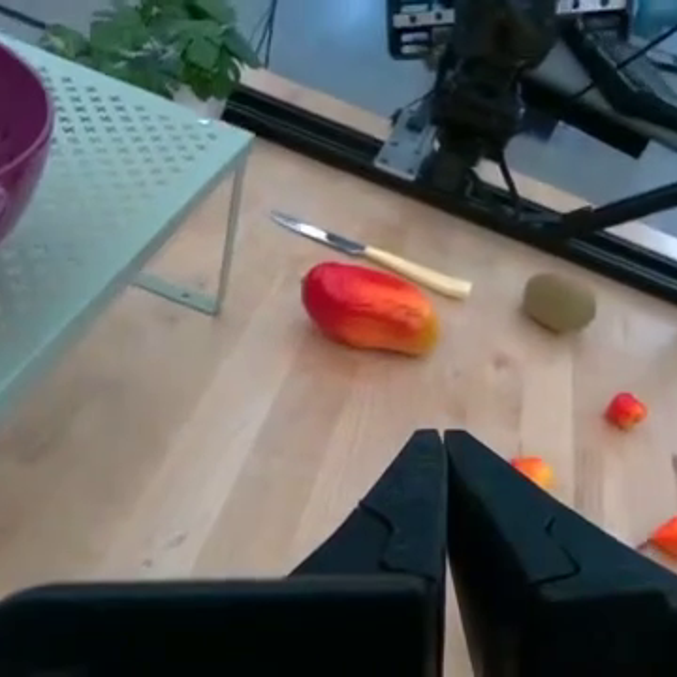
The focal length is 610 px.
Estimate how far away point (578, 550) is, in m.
0.06
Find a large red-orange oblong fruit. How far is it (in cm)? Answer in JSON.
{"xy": [369, 309], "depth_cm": 46.9}
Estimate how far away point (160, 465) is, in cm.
37.8
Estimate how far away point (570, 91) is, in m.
0.98
